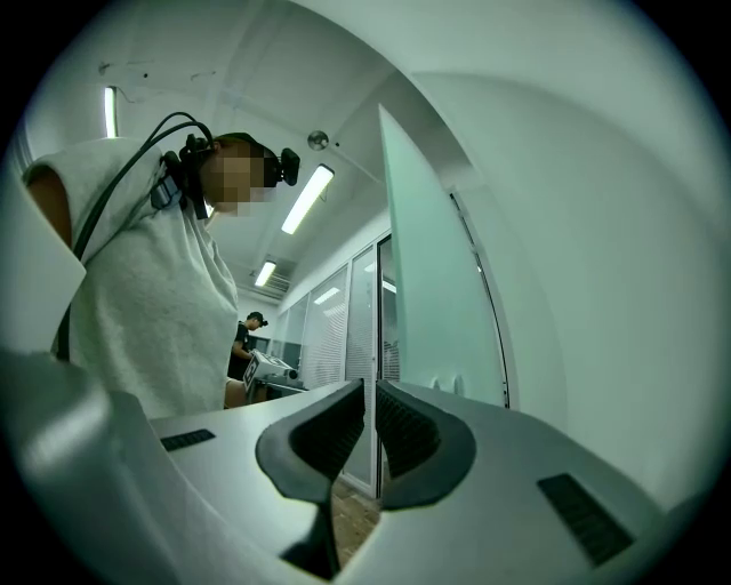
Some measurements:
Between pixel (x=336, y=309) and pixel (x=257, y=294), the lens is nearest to pixel (x=336, y=309).
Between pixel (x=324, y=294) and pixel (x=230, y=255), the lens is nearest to pixel (x=324, y=294).
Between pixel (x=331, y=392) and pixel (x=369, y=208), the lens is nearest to pixel (x=331, y=392).
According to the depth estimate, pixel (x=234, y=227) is 2.8 meters from the camera.
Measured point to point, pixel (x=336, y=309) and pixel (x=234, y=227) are 2.9 meters apart.
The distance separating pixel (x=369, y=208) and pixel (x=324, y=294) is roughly 1.4 meters.
